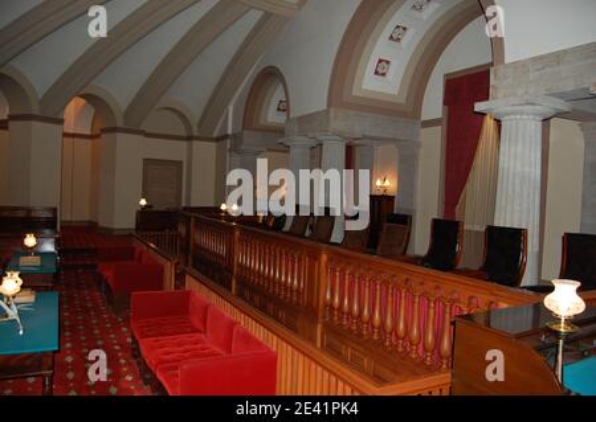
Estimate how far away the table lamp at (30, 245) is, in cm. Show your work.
Edge pixels: (30, 232), (30, 255)
Real span: about 33.5 cm
Span in pixels = 255 - 232 = 23 px
Focal length: about 450 px
Distance = focal length * real span / span in pixels = 450 * 33.5 / 23 = 655.4 cm
